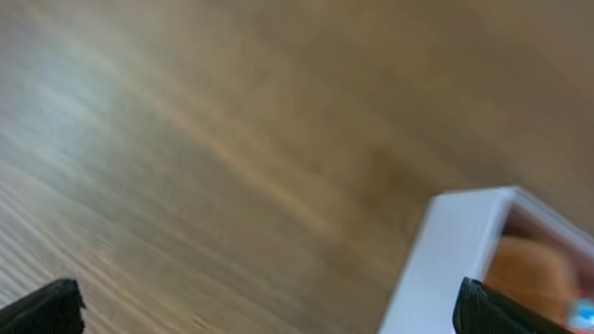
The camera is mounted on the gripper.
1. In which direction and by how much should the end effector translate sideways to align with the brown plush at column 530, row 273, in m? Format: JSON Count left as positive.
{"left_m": -0.222}
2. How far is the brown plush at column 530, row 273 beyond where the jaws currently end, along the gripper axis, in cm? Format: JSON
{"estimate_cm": 18.4}
